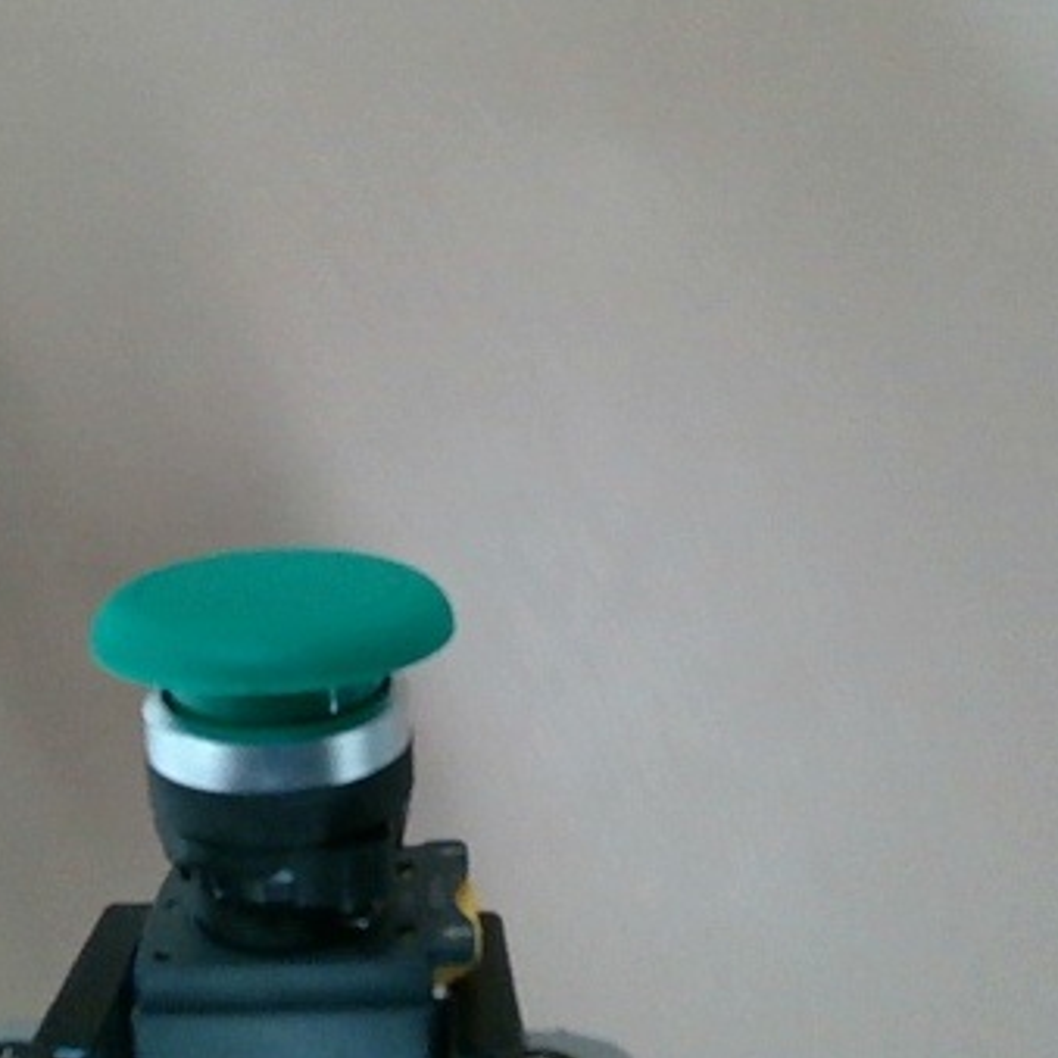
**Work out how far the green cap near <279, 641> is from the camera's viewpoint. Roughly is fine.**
About 13 cm

